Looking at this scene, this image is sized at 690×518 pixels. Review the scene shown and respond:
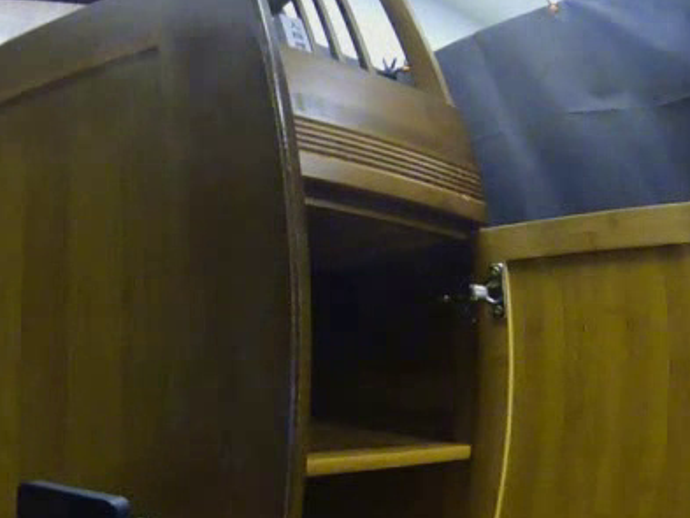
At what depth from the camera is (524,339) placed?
470 millimetres

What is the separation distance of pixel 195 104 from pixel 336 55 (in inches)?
23.96

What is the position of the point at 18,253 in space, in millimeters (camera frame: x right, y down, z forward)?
(-107, -6, 165)

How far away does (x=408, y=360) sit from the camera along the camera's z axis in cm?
57.0

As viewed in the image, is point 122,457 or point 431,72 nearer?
point 122,457

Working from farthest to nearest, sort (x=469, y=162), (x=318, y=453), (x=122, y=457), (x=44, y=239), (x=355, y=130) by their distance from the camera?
(x=469, y=162) → (x=355, y=130) → (x=318, y=453) → (x=44, y=239) → (x=122, y=457)

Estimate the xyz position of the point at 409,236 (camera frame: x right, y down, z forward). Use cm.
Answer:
(5.9, -2.4, 50.3)

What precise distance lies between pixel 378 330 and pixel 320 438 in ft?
0.562

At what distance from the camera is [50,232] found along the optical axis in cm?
16.5

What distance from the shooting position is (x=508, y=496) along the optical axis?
44.2cm

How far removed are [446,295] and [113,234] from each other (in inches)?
16.35

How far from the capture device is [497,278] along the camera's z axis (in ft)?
1.608

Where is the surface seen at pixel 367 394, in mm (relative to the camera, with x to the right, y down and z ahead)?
(29, 163, 611)

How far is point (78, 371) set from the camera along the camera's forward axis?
0.495ft

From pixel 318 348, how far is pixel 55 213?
0.557m

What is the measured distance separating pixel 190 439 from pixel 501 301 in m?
0.389

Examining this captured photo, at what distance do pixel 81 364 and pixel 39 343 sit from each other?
19mm

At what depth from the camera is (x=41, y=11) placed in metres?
0.316

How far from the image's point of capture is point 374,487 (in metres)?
0.568

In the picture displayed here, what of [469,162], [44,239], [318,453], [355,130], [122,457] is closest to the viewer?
[122,457]

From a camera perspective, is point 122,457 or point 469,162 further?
point 469,162

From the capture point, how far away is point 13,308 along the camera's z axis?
161 mm

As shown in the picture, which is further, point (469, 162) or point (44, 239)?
point (469, 162)
